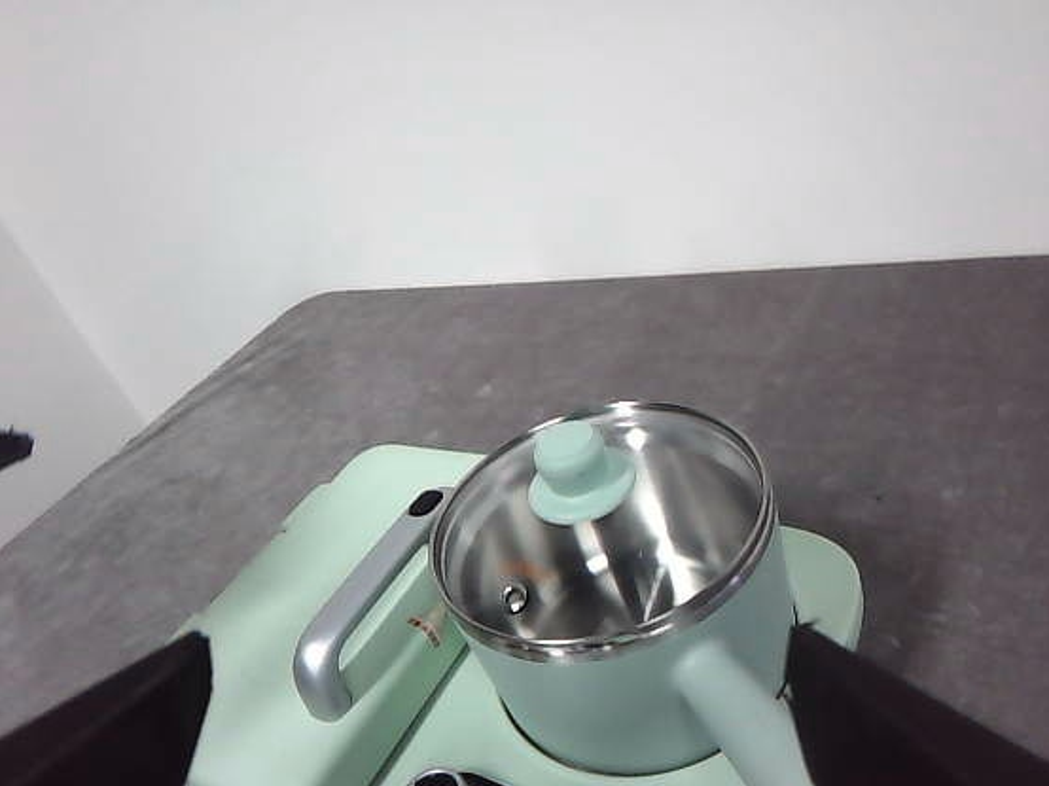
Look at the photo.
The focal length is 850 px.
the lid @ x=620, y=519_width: 11 cm
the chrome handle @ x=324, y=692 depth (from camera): 41 cm
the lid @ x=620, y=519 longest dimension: 15 cm
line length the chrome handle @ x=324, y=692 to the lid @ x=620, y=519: 17 cm
